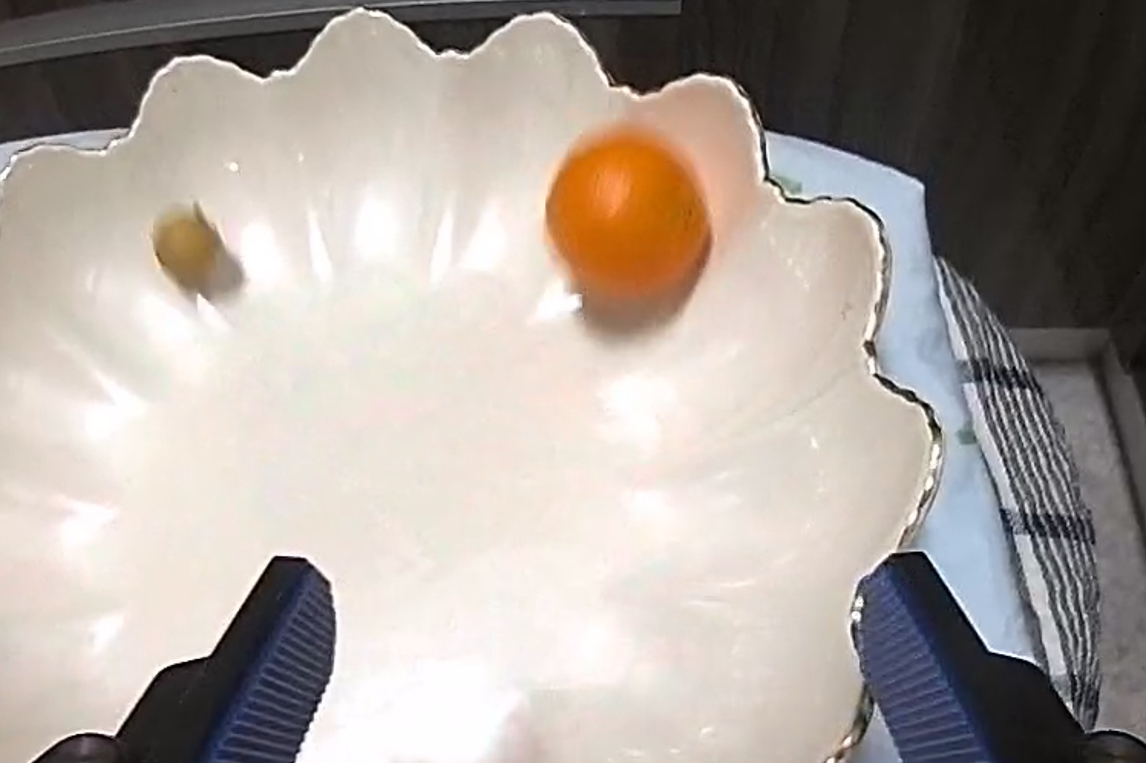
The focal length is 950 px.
Is the small orange @ [628, 221] down or up from the white scalloped bowl @ [595, 552] as it appears in the image?
Answer:
Up
Is the small orange @ [628, 221] thinner than 2 centimetres in width?
Answer:
No
